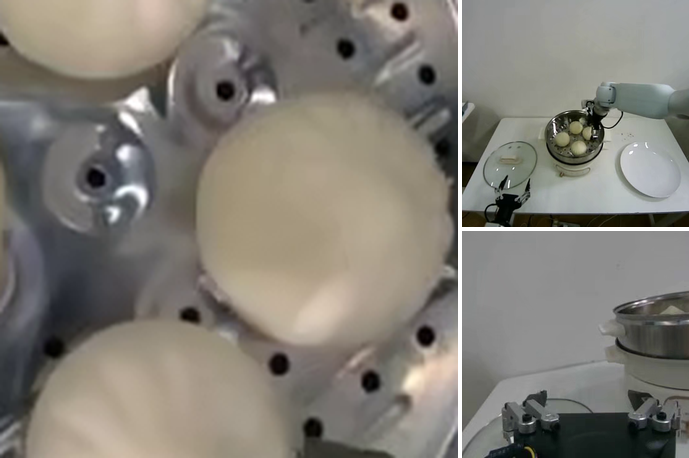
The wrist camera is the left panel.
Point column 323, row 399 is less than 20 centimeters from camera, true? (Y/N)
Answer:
N
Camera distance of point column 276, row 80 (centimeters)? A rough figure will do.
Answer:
around 29 centimeters
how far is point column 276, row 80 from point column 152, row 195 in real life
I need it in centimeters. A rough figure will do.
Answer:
around 6 centimeters
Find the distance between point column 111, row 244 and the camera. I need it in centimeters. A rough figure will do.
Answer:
around 26 centimeters
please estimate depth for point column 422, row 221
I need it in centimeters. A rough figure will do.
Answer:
around 25 centimeters
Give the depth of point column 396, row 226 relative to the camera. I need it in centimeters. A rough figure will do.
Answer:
around 24 centimeters
